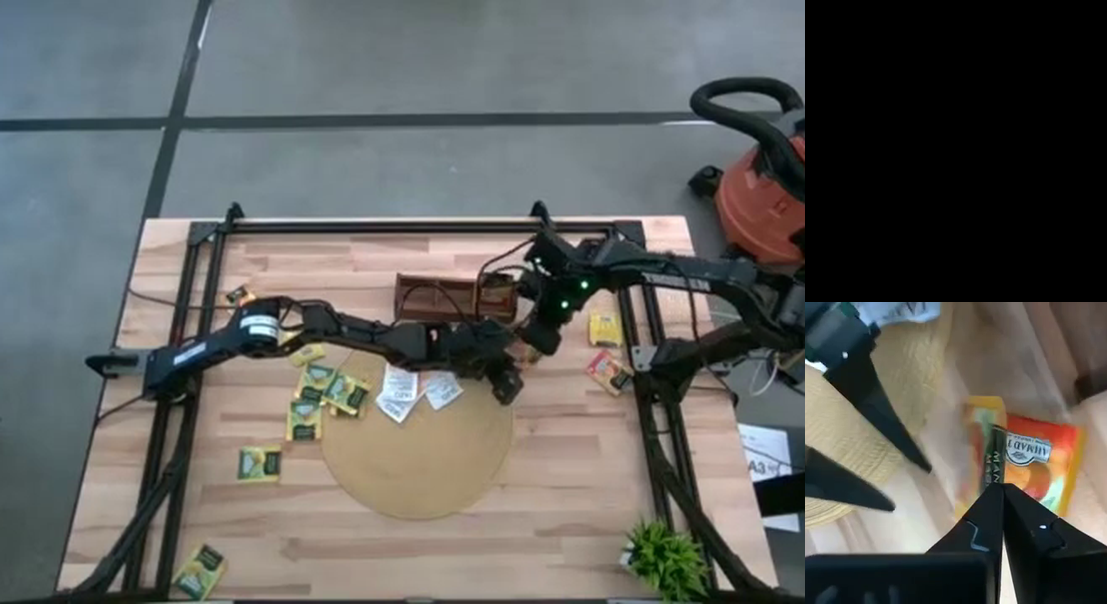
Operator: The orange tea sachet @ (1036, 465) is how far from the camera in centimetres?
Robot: 14.8
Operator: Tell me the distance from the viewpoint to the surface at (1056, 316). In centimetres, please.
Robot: 14.6
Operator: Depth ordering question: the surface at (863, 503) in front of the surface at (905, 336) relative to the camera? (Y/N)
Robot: Y.
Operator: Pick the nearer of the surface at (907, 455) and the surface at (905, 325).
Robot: surface at (907, 455)
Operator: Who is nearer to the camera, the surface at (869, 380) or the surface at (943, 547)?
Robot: surface at (943, 547)
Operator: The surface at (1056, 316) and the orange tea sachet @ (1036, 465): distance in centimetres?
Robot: 8.3
